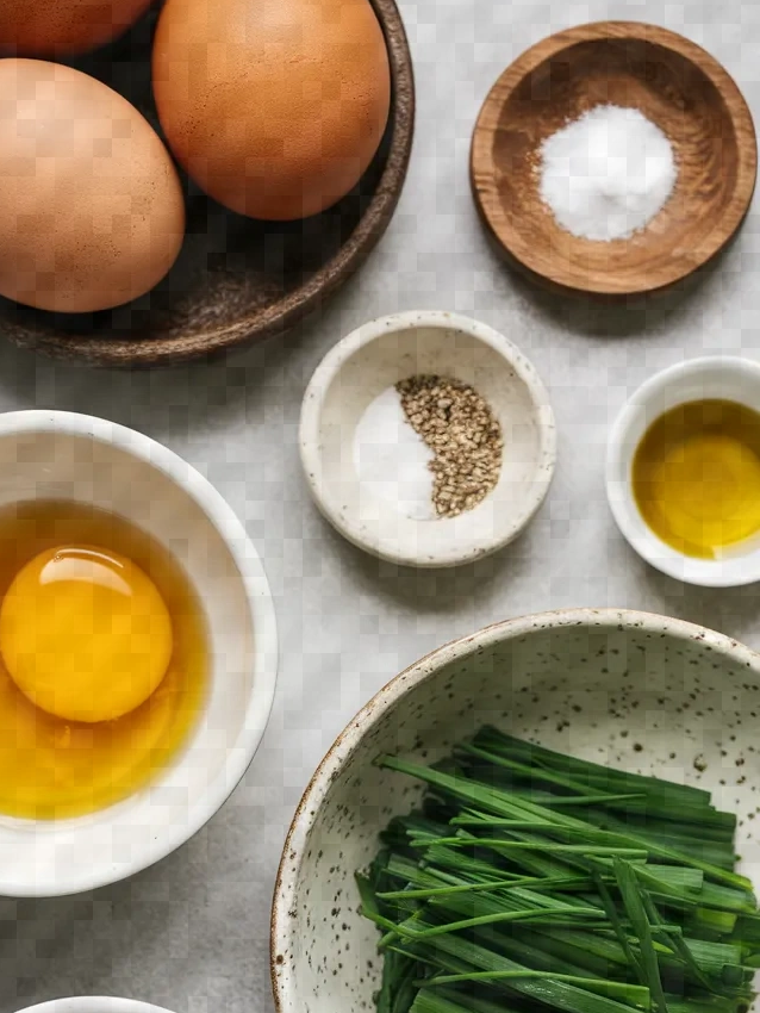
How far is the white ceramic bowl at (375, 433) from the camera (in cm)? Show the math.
Edges: (298, 439), (557, 439)
True size ≈ 5.6 cm
Size in the image = 557 − 298 = 259 px
Focal length ≈ 2110 px
Depth = focal length × true size ÷ size in the image = 2110 × 5.6 ÷ 259 = 45.6 cm
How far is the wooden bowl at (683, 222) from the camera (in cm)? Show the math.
Edges: (468, 163), (757, 162)
True size ≈ 6.3 cm
Size in the image = √((757 − 468)² + (163 − 162)²) = 289 px
Depth = focal length × true size ÷ size in the image = 2110 × 6.3 ÷ 289 = 46.0 cm
